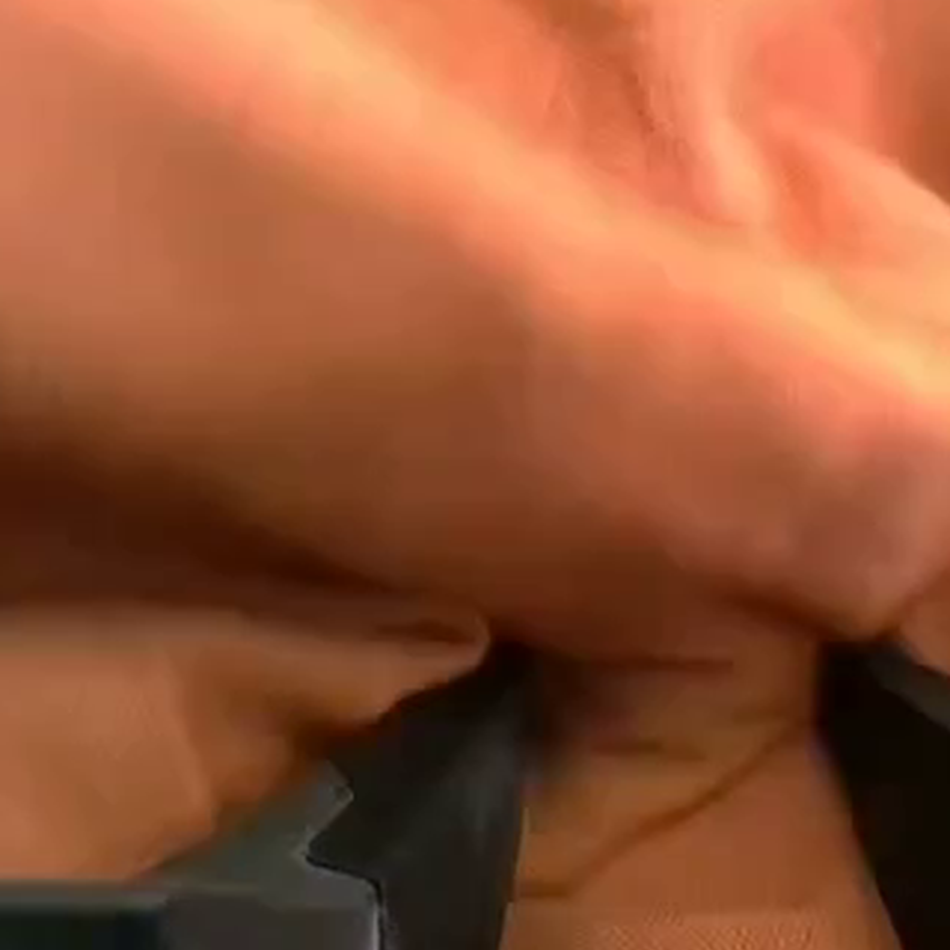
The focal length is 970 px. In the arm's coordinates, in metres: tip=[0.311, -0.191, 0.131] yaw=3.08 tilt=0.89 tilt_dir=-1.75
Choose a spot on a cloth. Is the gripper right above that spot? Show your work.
Cloth: pixel (277, 333)
Spot straight below the gripper: (691, 678)
Offset right in the image ≈ -0.042 m
Offset up in the image ≈ 0.010 m
Image right, in the arm's axes = (cos(yaw), sin(yaw)) = (cos(3.08), sin(3.08)) = (-0.998, 0.062)
Image up, in the arm's axes = (-sin(yaw), cos(yaw)) = (-0.062, -0.998)
Move = offset right · image right + offset up · image up = -0.042 · (-0.998, 0.062) + 0.010 · (-0.062, -0.998) = (0.041, -0.013) m
Goal = tip + move = (0.311, -0.191) + (0.041, -0.013) = (0.352, -0.204) m
Length of the move = √(0.041² + (-0.013)²) = 0.043 m
Lined up (within 0.02 m)? 0.043 ≥ 0.02, so no
